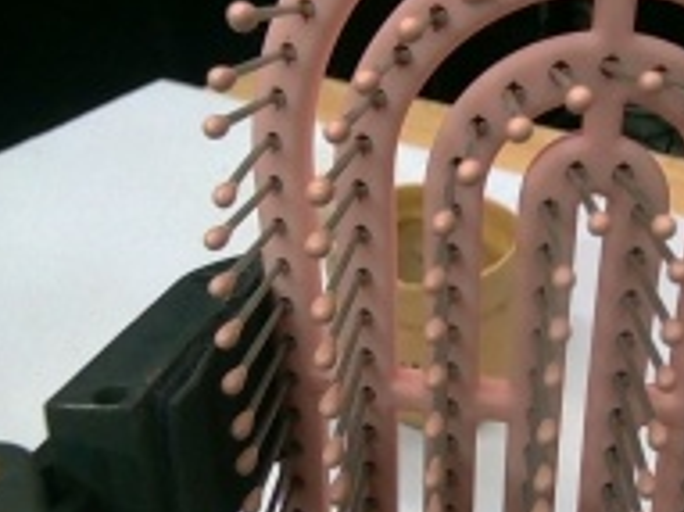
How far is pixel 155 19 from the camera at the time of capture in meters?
1.441

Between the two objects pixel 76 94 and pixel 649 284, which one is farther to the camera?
pixel 76 94

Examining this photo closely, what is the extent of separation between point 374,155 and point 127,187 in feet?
1.547

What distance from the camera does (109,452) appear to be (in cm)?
7.0

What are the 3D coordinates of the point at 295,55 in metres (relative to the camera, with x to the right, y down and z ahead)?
(-0.004, -0.021, 0.083)

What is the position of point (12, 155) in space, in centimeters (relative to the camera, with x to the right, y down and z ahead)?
(-22.2, -6.9, 59.9)

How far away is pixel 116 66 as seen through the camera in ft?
4.636

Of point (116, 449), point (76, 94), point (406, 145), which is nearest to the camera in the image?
point (116, 449)

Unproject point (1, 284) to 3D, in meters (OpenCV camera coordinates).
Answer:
(-0.175, 0.016, 0.457)

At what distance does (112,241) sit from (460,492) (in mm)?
413

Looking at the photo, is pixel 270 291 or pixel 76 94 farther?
pixel 76 94

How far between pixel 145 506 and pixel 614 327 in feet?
0.158

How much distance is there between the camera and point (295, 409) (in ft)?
0.289

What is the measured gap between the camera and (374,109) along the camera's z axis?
0.263ft

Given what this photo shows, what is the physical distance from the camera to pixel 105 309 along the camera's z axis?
0.423 m

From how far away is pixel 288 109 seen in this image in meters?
0.082

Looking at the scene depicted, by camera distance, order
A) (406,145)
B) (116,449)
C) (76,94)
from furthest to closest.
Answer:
(76,94)
(406,145)
(116,449)

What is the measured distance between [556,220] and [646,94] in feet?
0.051

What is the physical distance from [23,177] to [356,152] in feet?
1.735

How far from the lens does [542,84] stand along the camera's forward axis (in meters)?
0.077

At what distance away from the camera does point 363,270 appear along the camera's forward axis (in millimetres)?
83

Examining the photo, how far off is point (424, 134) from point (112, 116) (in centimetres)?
24.4
